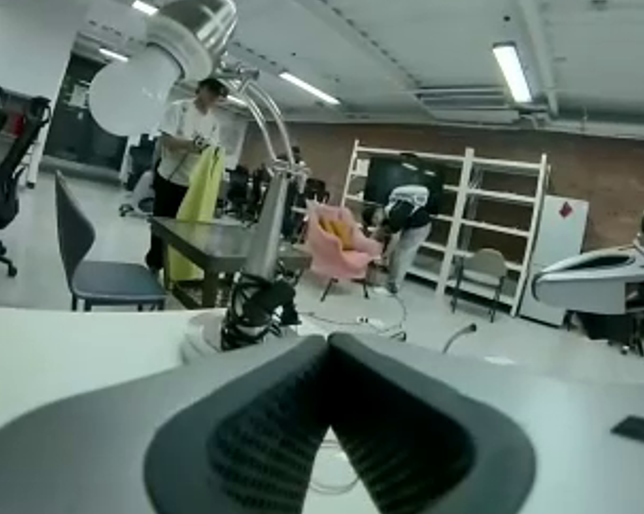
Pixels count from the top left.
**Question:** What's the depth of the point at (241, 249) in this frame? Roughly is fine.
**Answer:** 1.4 m

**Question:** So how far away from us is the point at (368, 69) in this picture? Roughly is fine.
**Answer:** 3.9 m

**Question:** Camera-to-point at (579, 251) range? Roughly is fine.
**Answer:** 3.2 m

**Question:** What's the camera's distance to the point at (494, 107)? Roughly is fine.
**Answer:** 3.6 m

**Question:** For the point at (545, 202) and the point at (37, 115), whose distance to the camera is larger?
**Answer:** The point at (545, 202)

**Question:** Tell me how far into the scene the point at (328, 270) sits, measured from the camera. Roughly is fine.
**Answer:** 3.1 m

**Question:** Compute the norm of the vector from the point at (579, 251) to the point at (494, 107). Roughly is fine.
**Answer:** 2.1 m

